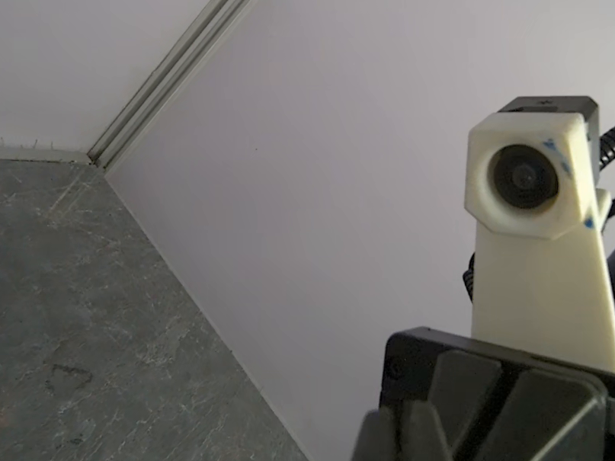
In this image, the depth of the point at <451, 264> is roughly seventy-one centimetres.
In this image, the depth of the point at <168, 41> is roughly eighty-two centimetres.
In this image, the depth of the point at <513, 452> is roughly twelve centimetres.
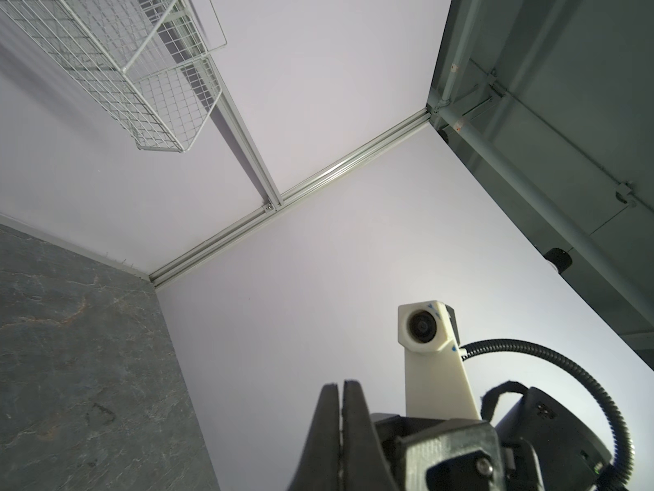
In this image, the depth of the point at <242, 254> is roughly eighty centimetres.
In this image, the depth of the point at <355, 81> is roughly sixty-four centimetres.
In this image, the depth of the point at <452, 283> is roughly seventy-three centimetres.
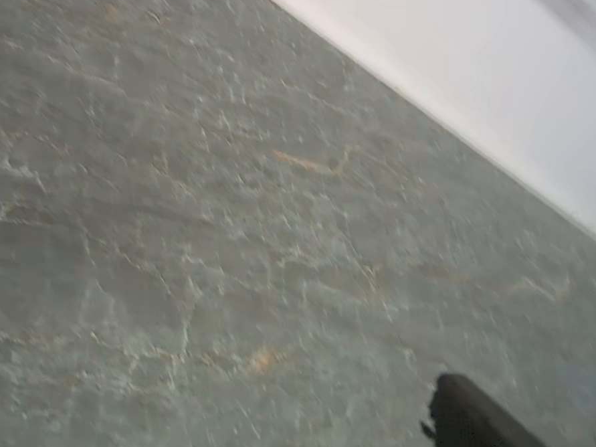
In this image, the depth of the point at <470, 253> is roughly fifty-seven centimetres.
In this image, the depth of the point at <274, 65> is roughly forty-six centimetres.
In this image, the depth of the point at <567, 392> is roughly fifty-nine centimetres.
